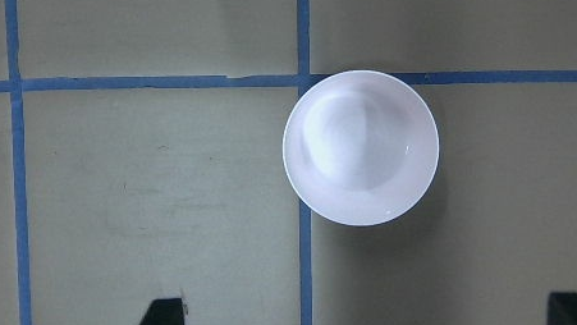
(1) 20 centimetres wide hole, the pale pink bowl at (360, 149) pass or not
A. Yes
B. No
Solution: A
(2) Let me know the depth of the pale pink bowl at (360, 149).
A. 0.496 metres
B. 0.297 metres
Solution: A
